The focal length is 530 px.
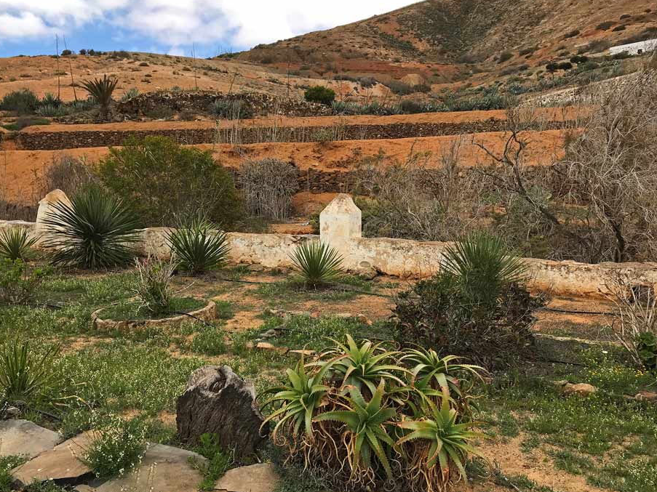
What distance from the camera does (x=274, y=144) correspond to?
812 inches

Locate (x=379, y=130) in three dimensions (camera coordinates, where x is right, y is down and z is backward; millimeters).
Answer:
(2285, -5193, -23609)

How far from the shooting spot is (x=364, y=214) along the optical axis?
12954 mm

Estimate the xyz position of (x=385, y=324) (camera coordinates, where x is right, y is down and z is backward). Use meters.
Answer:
(0.64, 0.88, -5.90)

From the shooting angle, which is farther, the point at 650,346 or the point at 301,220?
the point at 301,220

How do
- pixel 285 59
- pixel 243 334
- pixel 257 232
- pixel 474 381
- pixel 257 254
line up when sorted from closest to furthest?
pixel 474 381 < pixel 243 334 < pixel 257 254 < pixel 257 232 < pixel 285 59

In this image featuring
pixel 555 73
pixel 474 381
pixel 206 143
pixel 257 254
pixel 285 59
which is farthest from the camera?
pixel 285 59

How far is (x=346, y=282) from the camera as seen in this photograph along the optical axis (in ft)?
29.9

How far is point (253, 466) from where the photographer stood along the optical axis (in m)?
3.15

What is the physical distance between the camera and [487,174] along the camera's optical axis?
32.7 feet

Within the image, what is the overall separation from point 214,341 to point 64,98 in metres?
32.7

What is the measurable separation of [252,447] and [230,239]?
23.3 feet

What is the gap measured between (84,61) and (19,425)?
4837 cm

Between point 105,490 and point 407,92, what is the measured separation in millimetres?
43624

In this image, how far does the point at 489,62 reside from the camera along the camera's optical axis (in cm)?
5580

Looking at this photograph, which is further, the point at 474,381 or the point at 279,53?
the point at 279,53

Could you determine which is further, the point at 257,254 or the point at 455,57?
the point at 455,57

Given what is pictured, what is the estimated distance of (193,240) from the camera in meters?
9.28

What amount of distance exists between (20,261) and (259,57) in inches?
2279

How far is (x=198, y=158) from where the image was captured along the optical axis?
1212 centimetres

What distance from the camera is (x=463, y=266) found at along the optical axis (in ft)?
19.2

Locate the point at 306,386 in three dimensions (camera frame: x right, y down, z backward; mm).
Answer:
(-131, 838, -3152)

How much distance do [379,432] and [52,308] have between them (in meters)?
5.89
